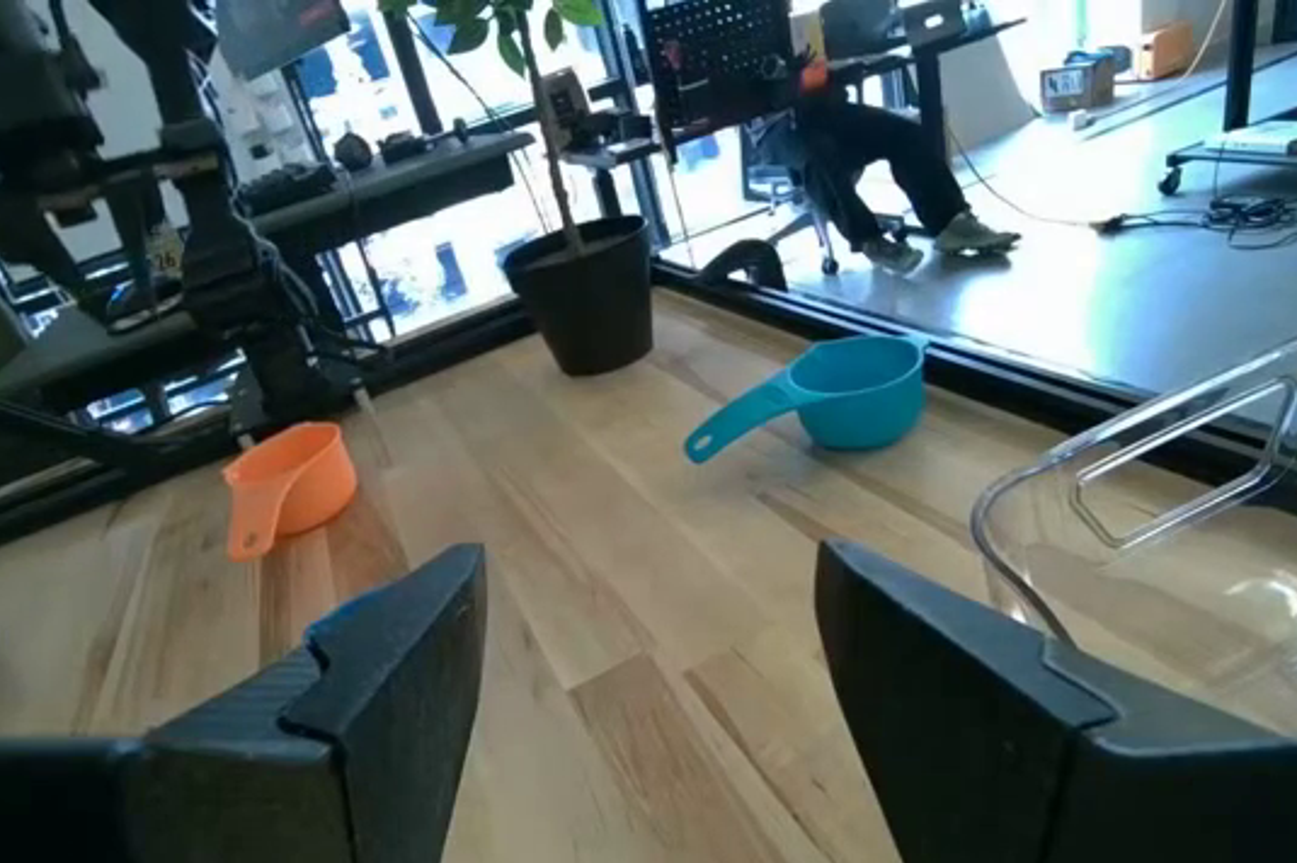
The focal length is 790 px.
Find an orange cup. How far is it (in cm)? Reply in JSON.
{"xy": [289, 476], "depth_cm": 50.6}
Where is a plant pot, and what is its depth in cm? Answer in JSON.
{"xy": [585, 294], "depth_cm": 59.4}
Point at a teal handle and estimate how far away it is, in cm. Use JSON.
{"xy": [774, 398], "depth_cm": 41.8}
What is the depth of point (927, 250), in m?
3.025
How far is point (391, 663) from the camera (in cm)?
6.8
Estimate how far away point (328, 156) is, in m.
1.269
